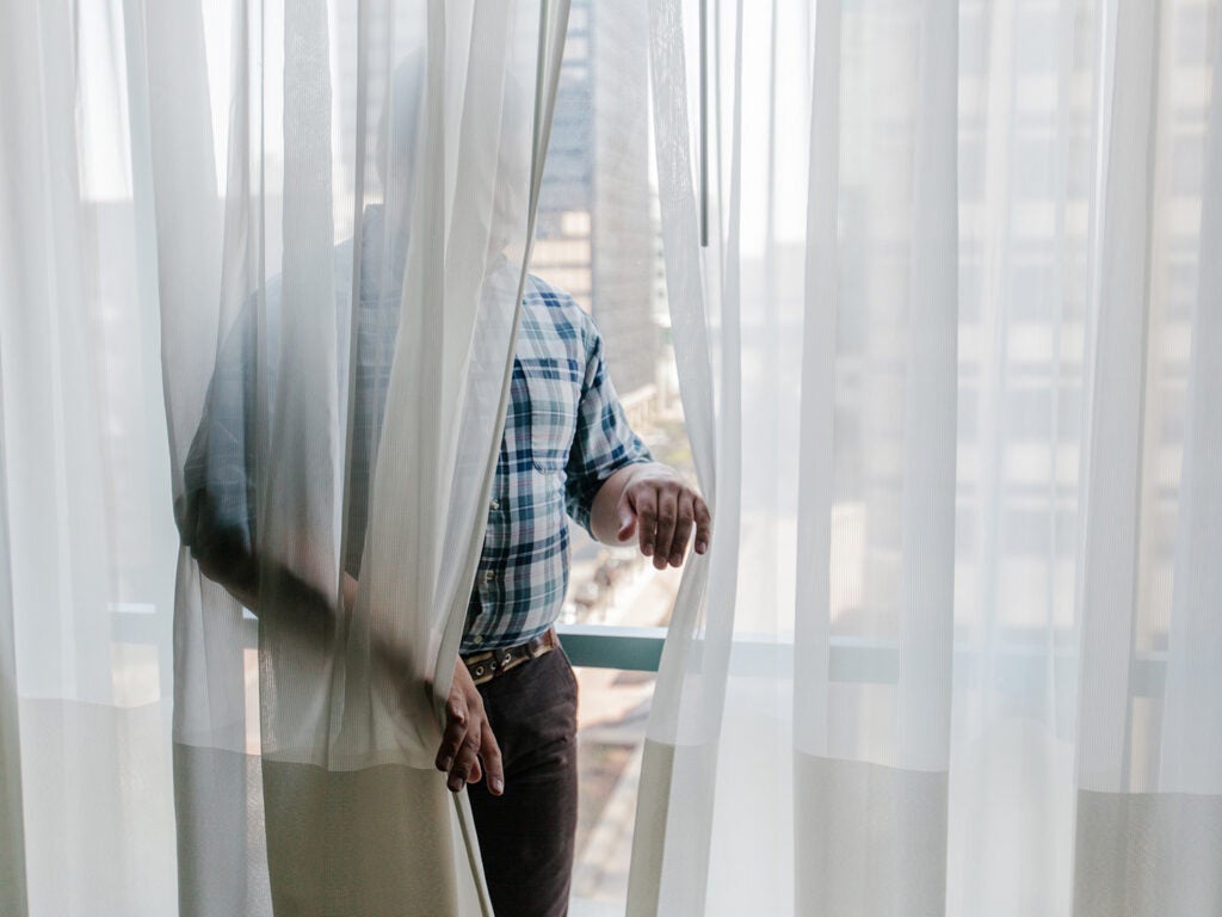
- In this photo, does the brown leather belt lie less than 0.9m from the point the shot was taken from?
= No.
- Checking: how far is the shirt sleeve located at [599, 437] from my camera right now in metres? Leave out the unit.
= 2.34
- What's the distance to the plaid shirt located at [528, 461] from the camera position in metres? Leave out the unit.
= 2.26
